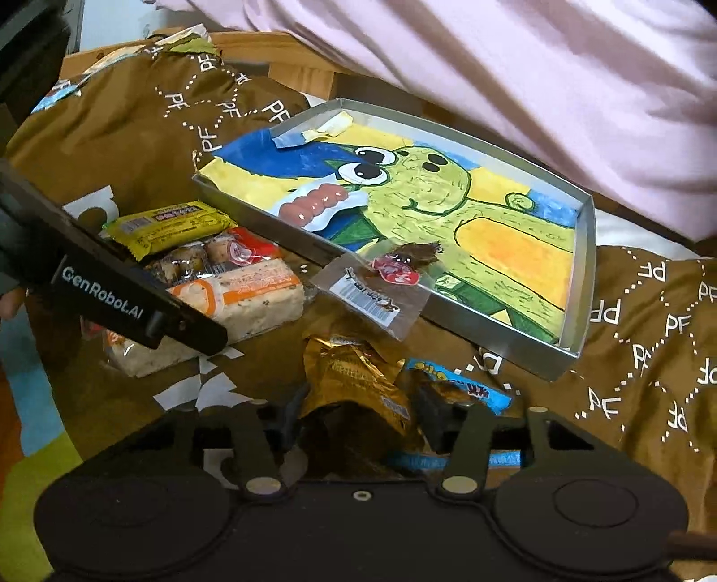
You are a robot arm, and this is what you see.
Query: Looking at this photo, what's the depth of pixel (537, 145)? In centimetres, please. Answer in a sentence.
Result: Pixel (537, 145) lies at roughly 33.5 cm from the camera.
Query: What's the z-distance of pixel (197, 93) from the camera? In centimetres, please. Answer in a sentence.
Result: In this image, the depth of pixel (197, 93) is roughly 32.8 cm.
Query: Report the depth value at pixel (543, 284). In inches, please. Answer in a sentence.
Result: Pixel (543, 284) is at a depth of 10.1 in.
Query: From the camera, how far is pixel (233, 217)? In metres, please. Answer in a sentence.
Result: The estimated depth of pixel (233, 217) from the camera is 0.275 m.
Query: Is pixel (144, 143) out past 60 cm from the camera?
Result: Nope.
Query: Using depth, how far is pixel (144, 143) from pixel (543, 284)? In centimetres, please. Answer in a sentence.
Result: The 3D distance between pixel (144, 143) and pixel (543, 284) comes to 39.8 cm.
